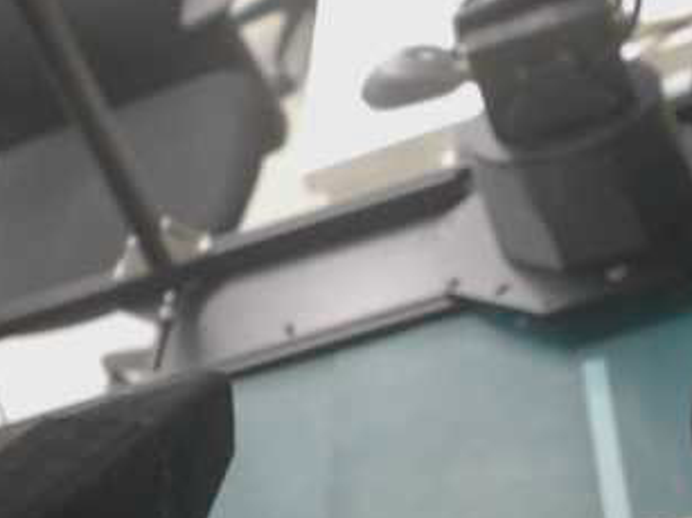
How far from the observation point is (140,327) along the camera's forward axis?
1.02 metres

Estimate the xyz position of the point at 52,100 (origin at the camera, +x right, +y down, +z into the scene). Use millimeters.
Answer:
(-415, -224, 2127)

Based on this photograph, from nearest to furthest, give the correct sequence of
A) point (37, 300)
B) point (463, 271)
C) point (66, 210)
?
point (463, 271) → point (37, 300) → point (66, 210)

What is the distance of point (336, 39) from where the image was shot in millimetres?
1469

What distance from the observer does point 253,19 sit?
321.3 centimetres

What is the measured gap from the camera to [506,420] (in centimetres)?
76.9

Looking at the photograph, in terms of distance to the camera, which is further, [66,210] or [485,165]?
[66,210]

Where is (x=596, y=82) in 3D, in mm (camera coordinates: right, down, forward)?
(136, -96, 801)

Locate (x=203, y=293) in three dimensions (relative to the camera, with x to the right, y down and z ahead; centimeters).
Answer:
(-9.8, 2.4, 102.3)

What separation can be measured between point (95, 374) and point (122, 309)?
0.07m

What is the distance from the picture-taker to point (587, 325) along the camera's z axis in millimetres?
815

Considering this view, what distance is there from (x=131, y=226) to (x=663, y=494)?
48.1 centimetres

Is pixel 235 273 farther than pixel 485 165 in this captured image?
Yes

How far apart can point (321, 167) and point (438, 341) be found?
0.42m

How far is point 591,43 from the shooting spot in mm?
796

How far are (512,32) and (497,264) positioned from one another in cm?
14.3

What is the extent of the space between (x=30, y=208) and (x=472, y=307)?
1.21 metres

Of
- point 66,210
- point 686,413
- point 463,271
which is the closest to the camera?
point 686,413

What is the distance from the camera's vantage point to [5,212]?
1981 millimetres

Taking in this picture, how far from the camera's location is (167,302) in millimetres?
1029

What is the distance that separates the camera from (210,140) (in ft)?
6.26

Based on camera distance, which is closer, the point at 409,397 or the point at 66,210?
the point at 409,397

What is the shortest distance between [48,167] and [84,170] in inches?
3.20
